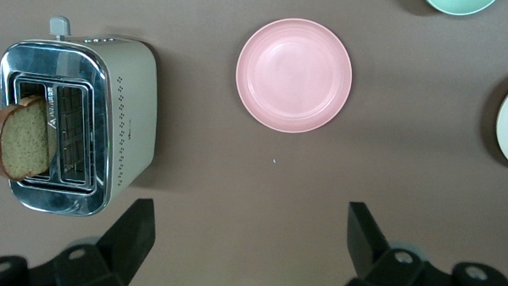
the metal toaster at (97, 82) offset from gripper (L/R): 22.2 cm left
the pink plate at (293, 70) left/right of gripper: right
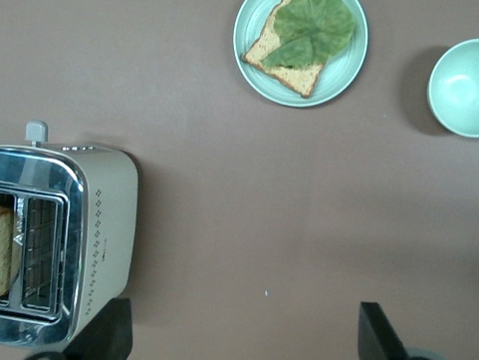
the metal toaster at (71, 194) offset from gripper (L/R): 22.7 cm left
